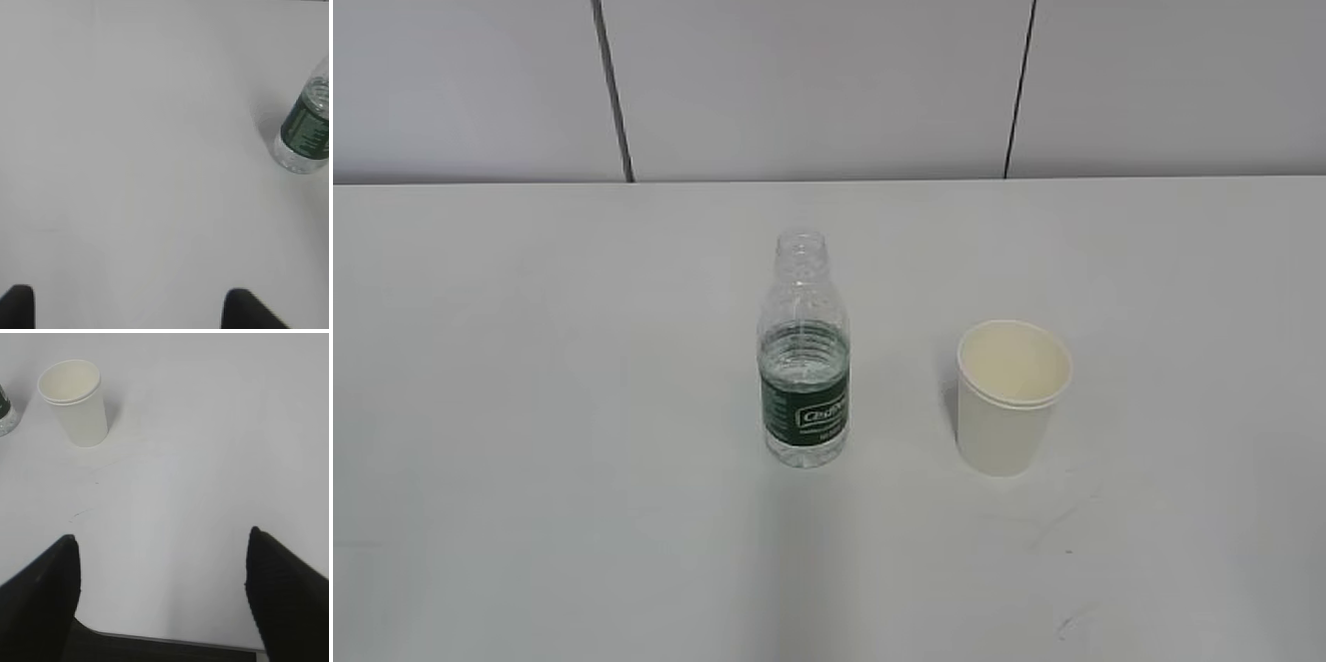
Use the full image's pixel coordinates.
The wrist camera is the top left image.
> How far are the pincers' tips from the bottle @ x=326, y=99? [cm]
36.8 centimetres
